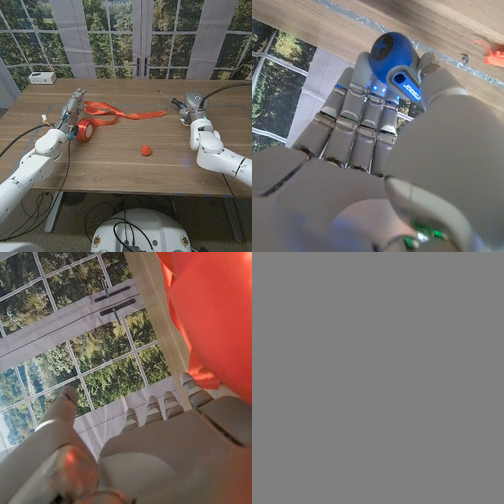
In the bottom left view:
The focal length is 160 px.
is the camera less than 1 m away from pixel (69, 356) Yes.
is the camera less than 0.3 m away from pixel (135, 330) No.
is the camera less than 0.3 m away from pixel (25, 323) No.
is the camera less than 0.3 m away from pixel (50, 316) No.
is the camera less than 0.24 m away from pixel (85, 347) No.
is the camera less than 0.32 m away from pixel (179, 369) No.
